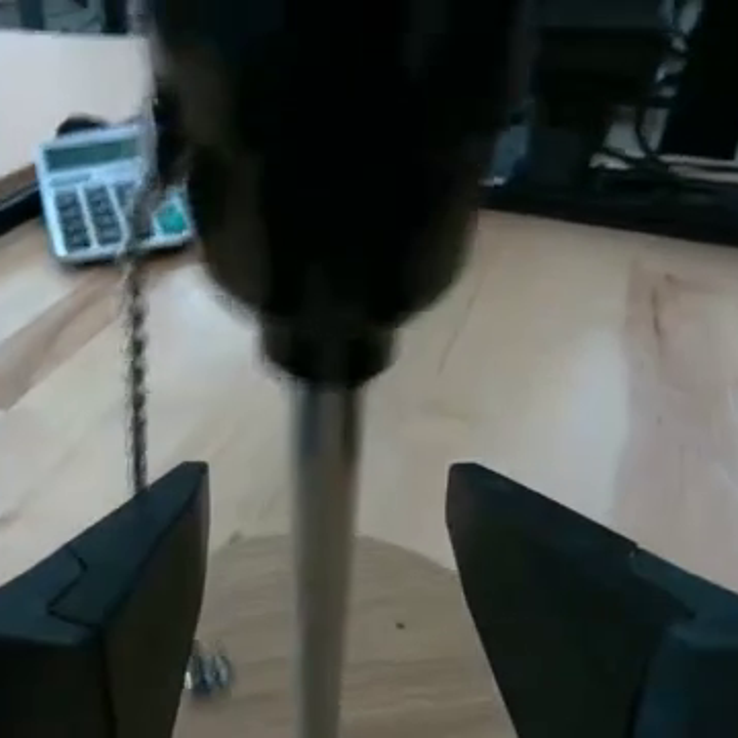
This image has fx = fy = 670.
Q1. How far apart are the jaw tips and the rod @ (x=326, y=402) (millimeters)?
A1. 29 millimeters

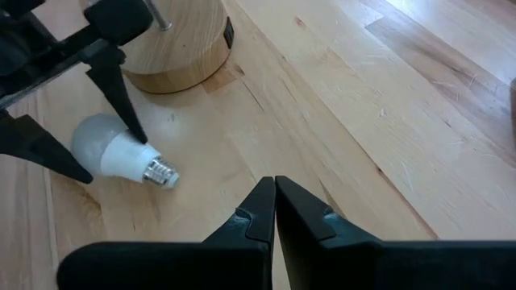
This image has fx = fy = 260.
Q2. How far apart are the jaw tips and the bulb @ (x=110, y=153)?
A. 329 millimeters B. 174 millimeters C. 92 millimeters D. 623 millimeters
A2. B.

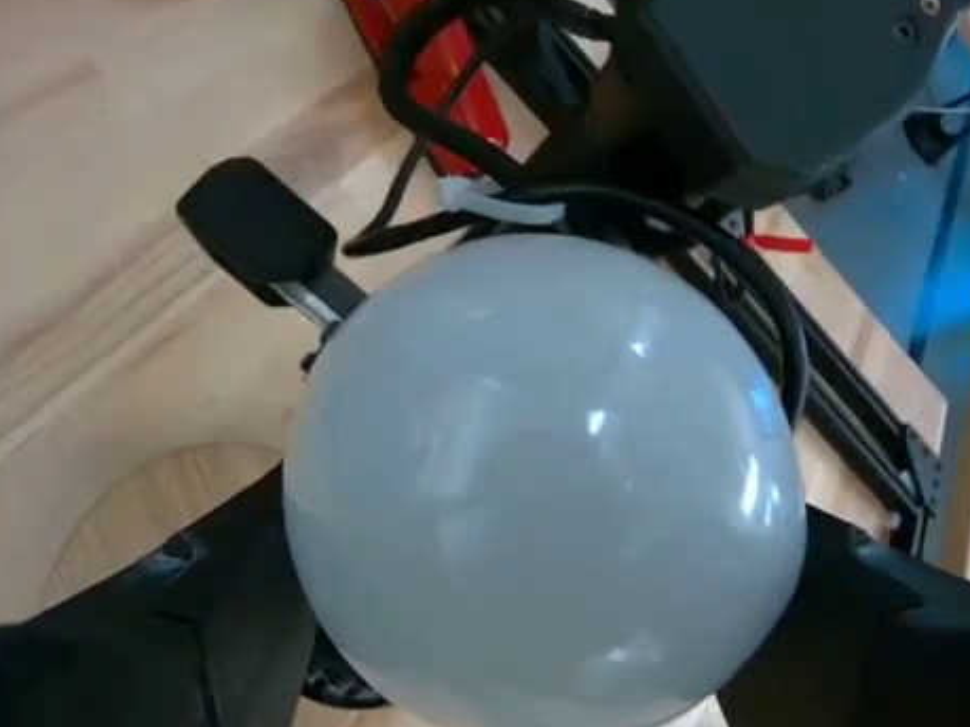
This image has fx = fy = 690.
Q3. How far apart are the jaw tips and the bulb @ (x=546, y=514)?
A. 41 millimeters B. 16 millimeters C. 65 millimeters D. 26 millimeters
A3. A.

